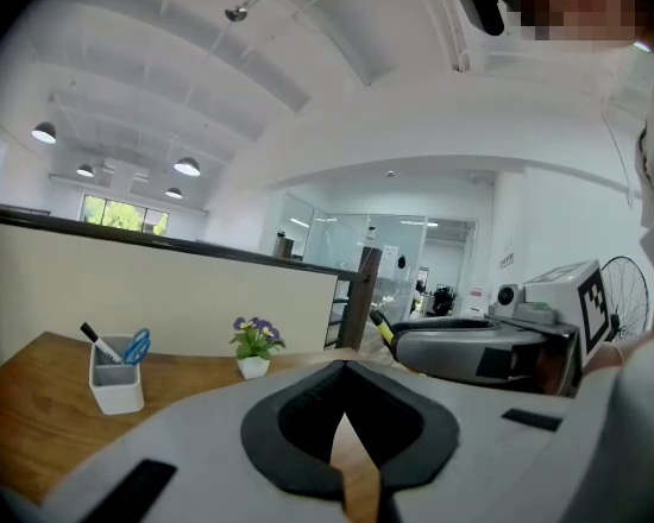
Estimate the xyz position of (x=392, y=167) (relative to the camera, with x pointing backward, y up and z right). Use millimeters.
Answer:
(-1690, 1002, 672)

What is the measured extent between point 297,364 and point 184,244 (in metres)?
0.514

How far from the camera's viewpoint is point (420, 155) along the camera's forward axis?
1.390 meters

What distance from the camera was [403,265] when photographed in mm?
3205

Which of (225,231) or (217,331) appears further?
(225,231)

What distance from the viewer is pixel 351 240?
386.2 cm

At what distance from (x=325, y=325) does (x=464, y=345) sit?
104.3 centimetres

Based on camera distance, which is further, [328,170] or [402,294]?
[402,294]

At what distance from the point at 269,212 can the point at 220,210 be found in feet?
6.507

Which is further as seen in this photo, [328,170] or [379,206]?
[379,206]

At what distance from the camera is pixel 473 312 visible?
1733 millimetres

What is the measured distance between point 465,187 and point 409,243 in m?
1.492

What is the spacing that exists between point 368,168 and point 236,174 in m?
3.430

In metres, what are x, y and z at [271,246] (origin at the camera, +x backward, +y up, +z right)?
(-3.433, 0.293, -1.073)

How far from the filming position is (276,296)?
766 mm

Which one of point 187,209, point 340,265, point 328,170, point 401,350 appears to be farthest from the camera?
point 187,209

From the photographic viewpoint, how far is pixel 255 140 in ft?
11.550

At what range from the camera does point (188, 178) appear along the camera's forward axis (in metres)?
4.271

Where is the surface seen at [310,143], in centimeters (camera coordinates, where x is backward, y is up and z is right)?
(-233.8, 169.7, -25.2)

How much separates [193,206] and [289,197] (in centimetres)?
325.7

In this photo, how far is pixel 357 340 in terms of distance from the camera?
163.0 cm

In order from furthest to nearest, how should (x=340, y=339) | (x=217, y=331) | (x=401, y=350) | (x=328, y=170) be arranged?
1. (x=328, y=170)
2. (x=340, y=339)
3. (x=217, y=331)
4. (x=401, y=350)

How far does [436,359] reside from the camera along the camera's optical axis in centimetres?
8.4
